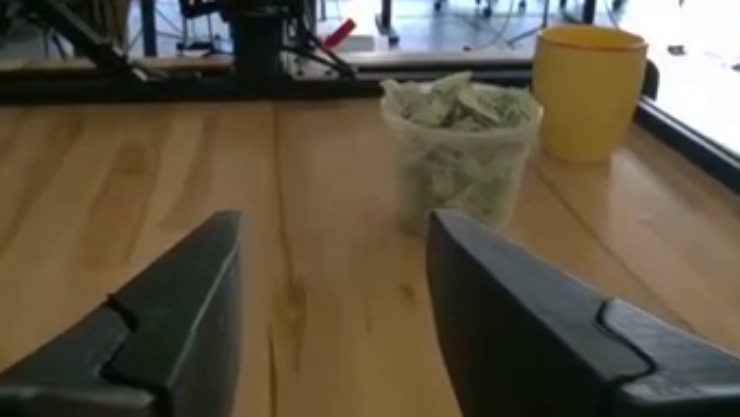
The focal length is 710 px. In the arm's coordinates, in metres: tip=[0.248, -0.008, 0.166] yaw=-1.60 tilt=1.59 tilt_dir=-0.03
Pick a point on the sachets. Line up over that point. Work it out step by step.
Sachets: at (458, 105)
Spot straight below the gripper: below the picture
Gap right in the picture ≈ 0.100 m
Gap up in the picture ≈ 0.347 m
Picture right, in the arm's axes = (cos(yaw), sin(yaw)) = (cos(-1.60), sin(-1.60)) = (-0.029, -1.000)
Picture up, in the arm's axes = (-sin(yaw), cos(yaw)) = (1.000, -0.029)
Move = gap right * picture right + gap up * picture up = 0.100 * (-0.029, -1.000) + 0.347 * (1.000, -0.029) = (0.344, -0.110) m
Target = tip + move = (0.248, -0.008) + (0.344, -0.110) = (0.592, -0.118) m
Distance to move = sqrt(0.344^2 + (-0.110)^2) = 0.361 m
Already lined up (within 0.02 m)? 0.361 >= 0.02, so no
